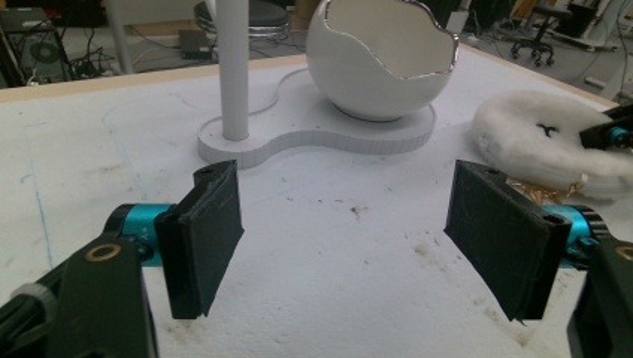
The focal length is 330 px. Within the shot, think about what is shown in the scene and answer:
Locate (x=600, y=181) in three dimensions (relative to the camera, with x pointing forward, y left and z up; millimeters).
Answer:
(265, -234, -2)

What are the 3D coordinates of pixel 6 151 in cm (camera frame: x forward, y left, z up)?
(23.3, 22.4, 2.0)

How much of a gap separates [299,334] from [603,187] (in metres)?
0.280

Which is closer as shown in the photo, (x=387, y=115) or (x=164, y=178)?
(x=164, y=178)

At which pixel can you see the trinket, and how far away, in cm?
(547, 193), 27.8 cm

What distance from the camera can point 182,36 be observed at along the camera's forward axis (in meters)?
2.066

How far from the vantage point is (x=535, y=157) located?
0.270 meters

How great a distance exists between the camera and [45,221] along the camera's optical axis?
19.1 cm

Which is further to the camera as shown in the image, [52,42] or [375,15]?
[52,42]

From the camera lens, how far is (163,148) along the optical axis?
10.18 inches

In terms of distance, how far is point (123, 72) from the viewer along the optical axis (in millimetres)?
1596

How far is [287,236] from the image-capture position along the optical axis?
0.206m

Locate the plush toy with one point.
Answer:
(545,137)

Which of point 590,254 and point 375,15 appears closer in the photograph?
point 590,254

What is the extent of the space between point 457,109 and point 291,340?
0.343m

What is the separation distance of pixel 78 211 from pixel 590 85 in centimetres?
319.4

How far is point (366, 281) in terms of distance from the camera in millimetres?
187

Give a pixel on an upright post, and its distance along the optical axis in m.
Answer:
(233, 67), 0.223 m

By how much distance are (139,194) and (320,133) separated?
149 millimetres

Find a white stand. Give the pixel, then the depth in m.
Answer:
(314, 137), 0.286 m

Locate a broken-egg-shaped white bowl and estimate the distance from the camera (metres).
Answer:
[381, 67], 0.248 metres

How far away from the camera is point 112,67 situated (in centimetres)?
166.2
